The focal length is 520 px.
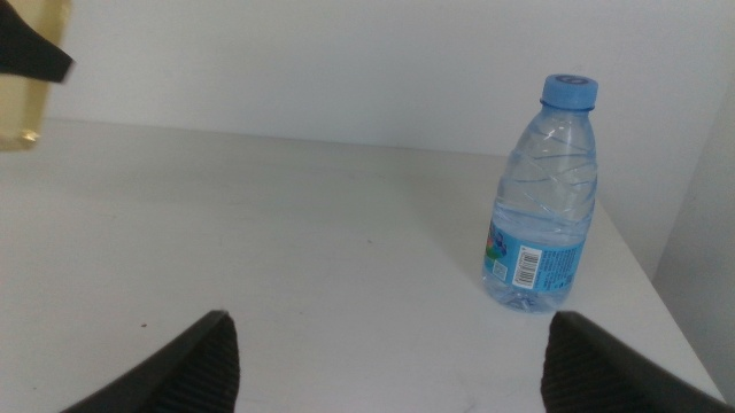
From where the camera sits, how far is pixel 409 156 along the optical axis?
63.1cm

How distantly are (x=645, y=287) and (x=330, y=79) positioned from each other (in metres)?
0.400

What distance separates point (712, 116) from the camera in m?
0.618

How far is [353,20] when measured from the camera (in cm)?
58.5

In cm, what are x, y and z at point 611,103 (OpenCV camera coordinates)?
(28.9, -12.1, 61.8)

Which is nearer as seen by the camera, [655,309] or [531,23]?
[655,309]

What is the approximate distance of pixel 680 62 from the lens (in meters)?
0.589

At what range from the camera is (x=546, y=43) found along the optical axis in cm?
58.8

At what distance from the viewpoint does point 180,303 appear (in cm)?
37.1

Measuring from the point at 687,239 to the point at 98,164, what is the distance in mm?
704

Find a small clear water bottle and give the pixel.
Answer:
[546, 195]

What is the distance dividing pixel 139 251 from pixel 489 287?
0.915 ft

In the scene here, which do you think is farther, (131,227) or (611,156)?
(611,156)

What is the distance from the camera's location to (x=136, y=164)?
0.554 m

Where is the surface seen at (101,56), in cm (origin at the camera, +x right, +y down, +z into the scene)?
(-31.7, -17.8, 62.3)

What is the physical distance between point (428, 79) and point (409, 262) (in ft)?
0.881

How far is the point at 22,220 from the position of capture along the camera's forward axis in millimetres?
446
